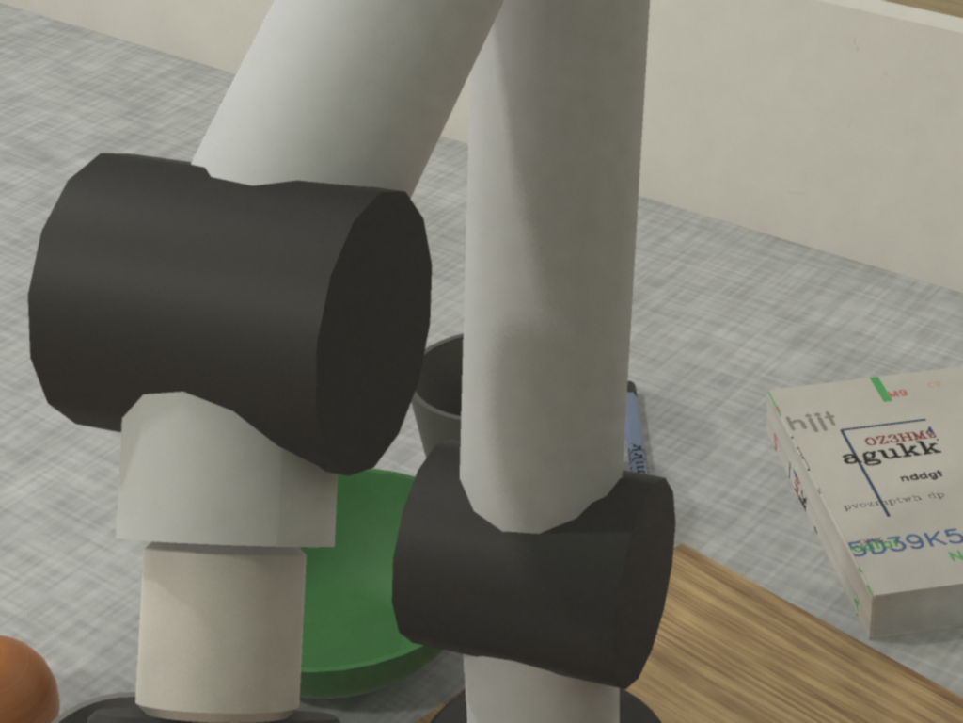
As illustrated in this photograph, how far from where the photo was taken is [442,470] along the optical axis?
799mm

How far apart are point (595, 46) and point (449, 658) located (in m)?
0.38

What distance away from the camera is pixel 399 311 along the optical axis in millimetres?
602

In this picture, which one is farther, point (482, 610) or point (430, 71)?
point (482, 610)

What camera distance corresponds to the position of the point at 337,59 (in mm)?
594

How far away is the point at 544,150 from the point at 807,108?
58.4 centimetres

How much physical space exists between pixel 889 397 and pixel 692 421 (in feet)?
0.37

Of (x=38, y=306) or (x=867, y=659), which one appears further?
(x=867, y=659)

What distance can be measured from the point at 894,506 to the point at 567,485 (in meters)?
0.31

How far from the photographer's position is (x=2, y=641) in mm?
914

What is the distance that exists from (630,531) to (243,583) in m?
0.23

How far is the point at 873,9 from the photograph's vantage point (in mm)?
1208

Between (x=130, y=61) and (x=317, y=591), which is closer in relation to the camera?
(x=317, y=591)

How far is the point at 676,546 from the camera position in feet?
3.42

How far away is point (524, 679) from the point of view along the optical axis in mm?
806

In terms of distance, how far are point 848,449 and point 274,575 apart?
0.55 m

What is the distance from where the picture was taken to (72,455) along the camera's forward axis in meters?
1.15

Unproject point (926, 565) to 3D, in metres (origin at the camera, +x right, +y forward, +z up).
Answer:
(0.219, 0.981, -0.100)

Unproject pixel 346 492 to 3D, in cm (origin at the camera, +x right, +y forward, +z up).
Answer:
(-7.0, 103.5, -6.8)

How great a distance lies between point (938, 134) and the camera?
1.21 m

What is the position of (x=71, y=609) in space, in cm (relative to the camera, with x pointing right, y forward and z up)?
(-21.2, 102.6, -12.8)

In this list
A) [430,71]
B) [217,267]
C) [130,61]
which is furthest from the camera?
[130,61]

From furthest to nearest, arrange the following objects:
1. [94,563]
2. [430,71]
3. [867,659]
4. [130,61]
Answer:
[130,61]
[94,563]
[867,659]
[430,71]
